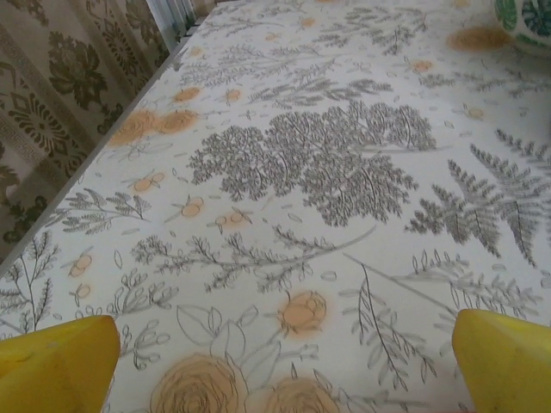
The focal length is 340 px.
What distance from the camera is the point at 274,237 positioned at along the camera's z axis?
175mm

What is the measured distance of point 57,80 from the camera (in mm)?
307

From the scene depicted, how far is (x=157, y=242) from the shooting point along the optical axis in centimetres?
18.9

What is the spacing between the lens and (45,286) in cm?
18.5

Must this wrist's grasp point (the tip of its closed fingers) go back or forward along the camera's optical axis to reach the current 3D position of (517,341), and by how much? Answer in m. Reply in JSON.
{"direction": "back", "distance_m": 0.023}

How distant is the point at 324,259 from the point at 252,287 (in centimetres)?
3.7

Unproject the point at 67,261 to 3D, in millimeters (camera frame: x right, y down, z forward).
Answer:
(-123, 31, 193)

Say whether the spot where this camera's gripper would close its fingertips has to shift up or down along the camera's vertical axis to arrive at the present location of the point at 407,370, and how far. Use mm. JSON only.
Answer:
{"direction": "down", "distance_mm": 27}

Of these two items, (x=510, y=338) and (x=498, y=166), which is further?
(x=498, y=166)

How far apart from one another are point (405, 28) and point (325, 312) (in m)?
0.26

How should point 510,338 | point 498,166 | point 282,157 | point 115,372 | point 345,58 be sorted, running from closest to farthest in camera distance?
point 510,338 < point 115,372 < point 498,166 < point 282,157 < point 345,58

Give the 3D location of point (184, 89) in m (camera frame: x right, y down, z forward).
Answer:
(-0.084, -0.105, 0.298)

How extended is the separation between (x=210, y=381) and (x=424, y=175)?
14.6cm

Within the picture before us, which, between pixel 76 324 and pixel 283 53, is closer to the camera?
pixel 76 324

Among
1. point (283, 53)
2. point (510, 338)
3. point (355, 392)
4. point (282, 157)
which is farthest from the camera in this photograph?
point (283, 53)

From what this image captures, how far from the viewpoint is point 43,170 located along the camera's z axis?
0.30 metres

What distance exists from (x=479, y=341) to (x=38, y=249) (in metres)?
0.23

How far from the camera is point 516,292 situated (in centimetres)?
13.3

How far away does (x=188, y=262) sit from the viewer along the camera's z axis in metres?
0.18

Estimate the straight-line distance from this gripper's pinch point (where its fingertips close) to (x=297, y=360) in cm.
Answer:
4.9

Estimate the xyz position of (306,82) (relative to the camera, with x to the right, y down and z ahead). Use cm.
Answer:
(2.2, -9.9, 26.5)

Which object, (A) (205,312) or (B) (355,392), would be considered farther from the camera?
(A) (205,312)

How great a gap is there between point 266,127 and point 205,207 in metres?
0.08

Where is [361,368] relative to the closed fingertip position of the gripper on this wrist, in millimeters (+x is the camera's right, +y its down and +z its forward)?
(30, 27, 34)

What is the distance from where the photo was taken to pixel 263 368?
5.30 inches

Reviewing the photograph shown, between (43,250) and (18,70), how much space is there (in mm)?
173

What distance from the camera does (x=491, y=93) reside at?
0.700ft
